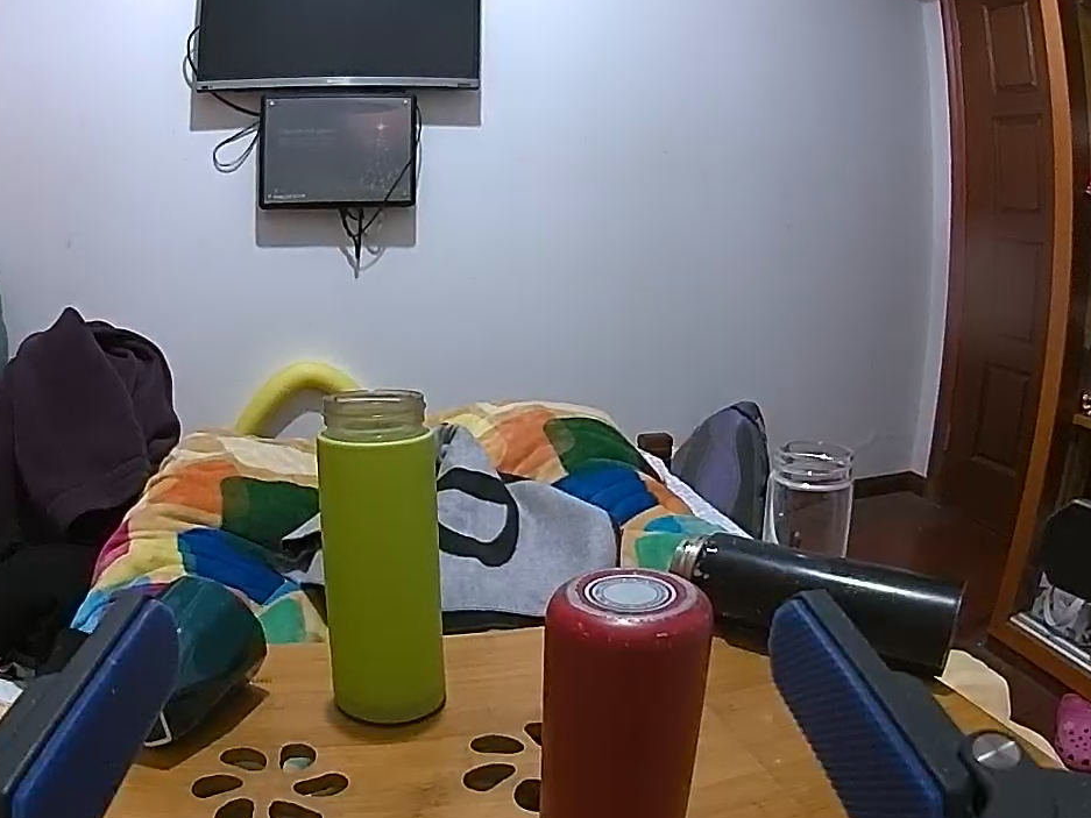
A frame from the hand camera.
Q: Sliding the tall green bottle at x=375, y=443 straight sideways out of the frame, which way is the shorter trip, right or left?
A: left
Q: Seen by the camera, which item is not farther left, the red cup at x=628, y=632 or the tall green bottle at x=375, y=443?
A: the red cup
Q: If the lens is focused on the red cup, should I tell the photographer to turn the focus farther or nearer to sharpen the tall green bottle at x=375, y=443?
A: farther
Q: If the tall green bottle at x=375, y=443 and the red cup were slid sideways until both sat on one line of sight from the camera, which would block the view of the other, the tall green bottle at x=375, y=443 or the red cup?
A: the red cup
